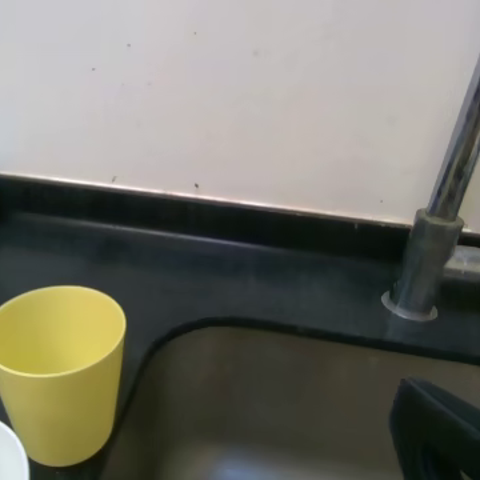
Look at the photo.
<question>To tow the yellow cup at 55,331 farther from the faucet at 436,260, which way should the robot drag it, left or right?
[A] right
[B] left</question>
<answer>[B]</answer>
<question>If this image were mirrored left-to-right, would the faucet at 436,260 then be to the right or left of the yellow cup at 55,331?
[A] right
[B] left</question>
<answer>[B]</answer>
